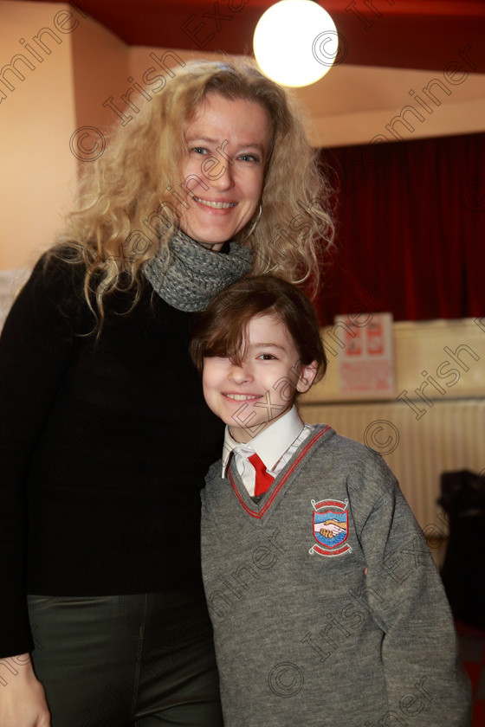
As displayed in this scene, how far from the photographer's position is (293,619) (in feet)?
3.77

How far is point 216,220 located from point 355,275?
3308 millimetres

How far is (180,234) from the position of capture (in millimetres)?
1278

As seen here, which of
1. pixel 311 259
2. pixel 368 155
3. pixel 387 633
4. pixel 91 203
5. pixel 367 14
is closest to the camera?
pixel 387 633

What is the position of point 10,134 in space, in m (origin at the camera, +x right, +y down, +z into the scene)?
(-1.17, -1.15, 3.43)

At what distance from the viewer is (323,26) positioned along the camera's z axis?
2.78m

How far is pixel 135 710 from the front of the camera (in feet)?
3.87

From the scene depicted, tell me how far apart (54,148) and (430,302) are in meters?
2.53

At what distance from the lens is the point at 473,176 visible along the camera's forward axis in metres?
4.31

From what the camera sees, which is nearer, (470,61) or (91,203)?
(91,203)

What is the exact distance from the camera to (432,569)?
3.73 ft

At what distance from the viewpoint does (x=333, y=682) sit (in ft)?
3.67

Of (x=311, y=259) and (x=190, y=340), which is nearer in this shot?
(x=190, y=340)

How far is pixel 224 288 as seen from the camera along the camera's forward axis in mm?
1352

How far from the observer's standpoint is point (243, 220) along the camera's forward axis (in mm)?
1379

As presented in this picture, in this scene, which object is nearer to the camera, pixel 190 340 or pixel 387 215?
pixel 190 340

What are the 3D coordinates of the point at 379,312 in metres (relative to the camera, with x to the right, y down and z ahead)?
(0.92, -0.35, 4.55)

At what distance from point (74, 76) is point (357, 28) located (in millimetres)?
1423

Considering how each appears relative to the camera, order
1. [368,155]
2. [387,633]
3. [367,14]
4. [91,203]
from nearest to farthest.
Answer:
[387,633] → [91,203] → [367,14] → [368,155]

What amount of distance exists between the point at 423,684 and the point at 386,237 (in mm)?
3702

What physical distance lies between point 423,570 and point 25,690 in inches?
25.9

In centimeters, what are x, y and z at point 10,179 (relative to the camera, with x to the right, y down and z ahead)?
(-118, -94, 346)

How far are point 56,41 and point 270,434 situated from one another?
287cm
